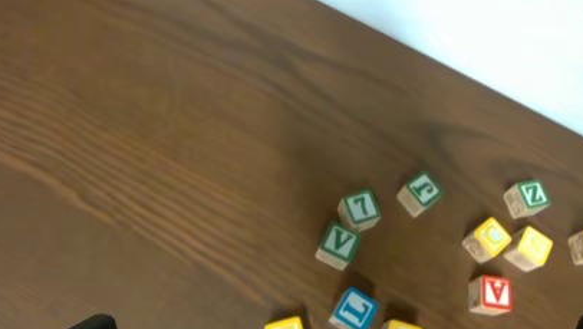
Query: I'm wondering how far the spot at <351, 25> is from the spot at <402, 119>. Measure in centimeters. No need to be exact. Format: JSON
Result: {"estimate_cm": 14}
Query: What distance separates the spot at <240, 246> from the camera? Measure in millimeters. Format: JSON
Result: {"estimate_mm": 441}
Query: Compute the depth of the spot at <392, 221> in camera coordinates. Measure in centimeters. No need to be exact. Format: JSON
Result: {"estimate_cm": 46}
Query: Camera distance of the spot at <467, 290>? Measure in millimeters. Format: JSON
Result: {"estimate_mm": 437}
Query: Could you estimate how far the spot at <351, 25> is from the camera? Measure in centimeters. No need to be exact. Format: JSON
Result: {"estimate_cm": 57}
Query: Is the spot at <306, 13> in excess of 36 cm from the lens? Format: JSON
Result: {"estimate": true}
